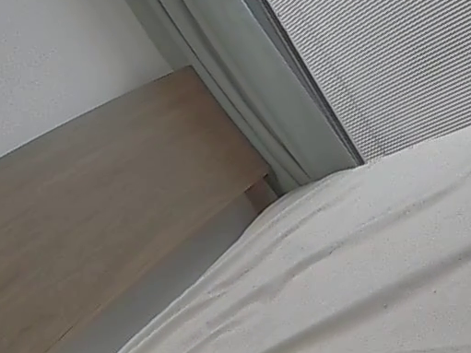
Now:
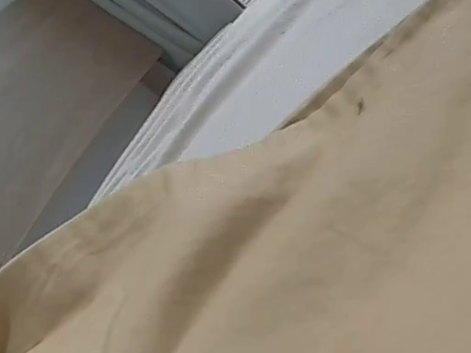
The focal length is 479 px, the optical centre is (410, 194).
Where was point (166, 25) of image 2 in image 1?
[279, 149]
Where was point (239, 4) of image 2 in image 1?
[353, 152]
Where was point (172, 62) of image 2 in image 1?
[276, 183]
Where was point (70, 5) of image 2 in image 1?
[199, 100]
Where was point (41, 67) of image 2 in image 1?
[156, 156]
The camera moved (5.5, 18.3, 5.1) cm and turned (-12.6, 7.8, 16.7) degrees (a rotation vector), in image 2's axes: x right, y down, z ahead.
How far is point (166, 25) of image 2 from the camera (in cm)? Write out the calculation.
Match in image 1: (279, 149)
Lens distortion: too large to triangulate
Depth ≈ 112.8 cm
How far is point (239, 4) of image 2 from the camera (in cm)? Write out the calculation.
Match in image 1: (353, 152)
Lens distortion: too large to triangulate
Depth ≈ 114.1 cm
